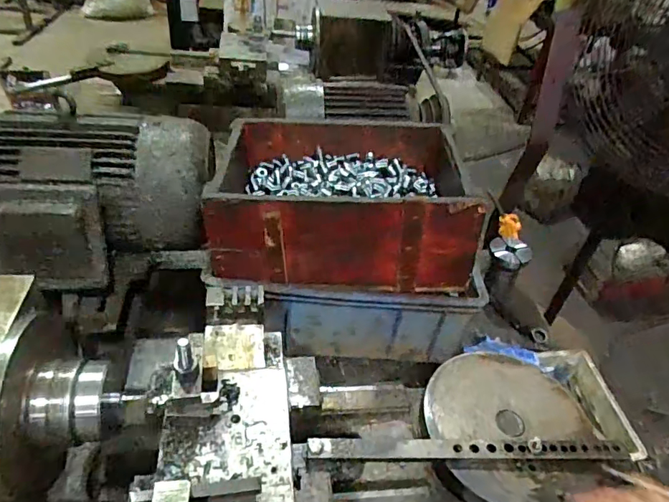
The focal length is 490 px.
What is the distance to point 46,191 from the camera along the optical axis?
0.575 m

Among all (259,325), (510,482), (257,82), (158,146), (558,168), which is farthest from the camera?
(558,168)

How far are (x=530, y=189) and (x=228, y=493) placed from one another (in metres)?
2.465

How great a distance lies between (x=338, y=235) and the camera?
628mm

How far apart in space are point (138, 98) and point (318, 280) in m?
0.897

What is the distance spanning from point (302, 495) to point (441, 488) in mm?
148

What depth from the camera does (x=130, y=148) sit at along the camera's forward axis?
0.644 meters

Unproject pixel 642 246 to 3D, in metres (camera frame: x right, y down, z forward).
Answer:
(1.223, -0.019, 1.956)

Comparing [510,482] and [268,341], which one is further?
[268,341]

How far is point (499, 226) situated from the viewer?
972 mm

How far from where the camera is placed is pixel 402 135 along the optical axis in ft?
2.602

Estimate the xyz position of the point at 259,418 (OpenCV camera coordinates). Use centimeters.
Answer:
(-6.9, 15.4, 45.4)

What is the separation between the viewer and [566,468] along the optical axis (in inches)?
19.78

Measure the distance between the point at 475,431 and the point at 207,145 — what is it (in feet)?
1.635

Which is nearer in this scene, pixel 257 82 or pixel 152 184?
pixel 152 184

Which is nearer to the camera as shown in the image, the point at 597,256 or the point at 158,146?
the point at 158,146

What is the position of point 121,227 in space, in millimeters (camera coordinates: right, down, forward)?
(-286, -31, 661)

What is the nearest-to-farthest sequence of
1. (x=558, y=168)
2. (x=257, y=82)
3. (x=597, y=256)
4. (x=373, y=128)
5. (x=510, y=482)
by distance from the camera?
(x=510, y=482)
(x=373, y=128)
(x=257, y=82)
(x=597, y=256)
(x=558, y=168)

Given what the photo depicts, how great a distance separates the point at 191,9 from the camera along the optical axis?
2496 millimetres

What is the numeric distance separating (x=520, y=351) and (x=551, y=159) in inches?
77.96

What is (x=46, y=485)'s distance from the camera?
44.4 cm

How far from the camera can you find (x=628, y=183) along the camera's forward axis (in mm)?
1398

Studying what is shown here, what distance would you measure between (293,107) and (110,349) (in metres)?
0.526
